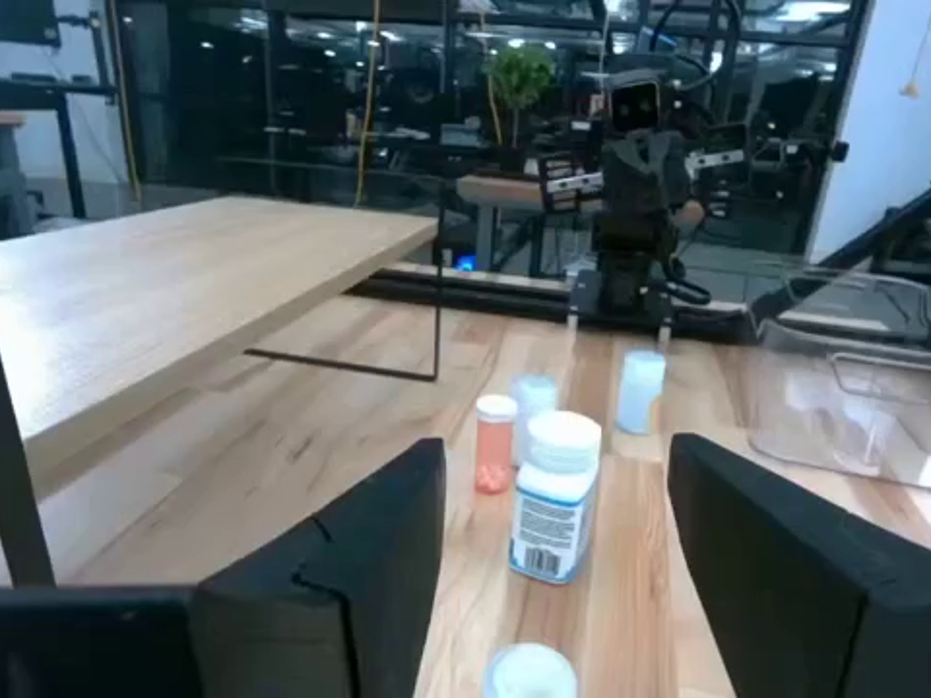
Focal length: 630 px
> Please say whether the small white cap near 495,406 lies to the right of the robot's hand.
Nope.
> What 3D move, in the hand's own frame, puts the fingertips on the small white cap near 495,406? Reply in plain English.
The hand-frame displacement from the fingertips to the small white cap near 495,406 is 13 mm to the left, 110 mm down and 266 mm forward.
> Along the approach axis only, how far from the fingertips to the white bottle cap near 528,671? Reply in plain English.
66 mm along the approach axis.
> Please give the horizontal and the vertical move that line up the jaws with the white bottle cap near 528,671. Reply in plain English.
The offset is 0 mm to the left and 117 mm down.
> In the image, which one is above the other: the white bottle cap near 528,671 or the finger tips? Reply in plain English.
In the image, the finger tips are above the white bottle cap near 528,671.
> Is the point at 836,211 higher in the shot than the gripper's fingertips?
Yep.
